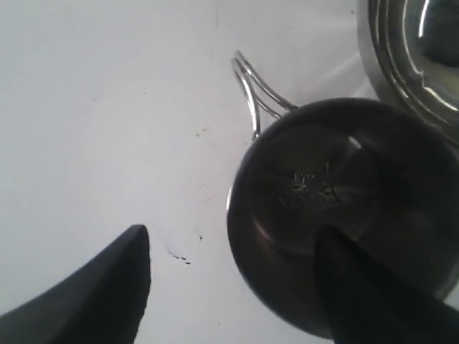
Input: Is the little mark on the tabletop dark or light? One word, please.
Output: Dark
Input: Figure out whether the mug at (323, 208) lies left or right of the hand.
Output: right
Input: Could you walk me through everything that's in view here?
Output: A dark, round, cup-like container with a bent metal wire handle sits on a plain white surface. Part of another round item with a shiny metallic rim shows at the top right. Two blurry black gripper fingers reach in from the bottom edge.
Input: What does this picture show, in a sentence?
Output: It shows a gripper's black fingers close to a dark cup with a wire handle on a white surface, with part of a metallic-rimmed item beside it.
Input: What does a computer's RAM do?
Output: Temporarily holds data in use
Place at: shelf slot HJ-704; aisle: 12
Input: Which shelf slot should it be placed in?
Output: It should go in shelf slot HJ-704.
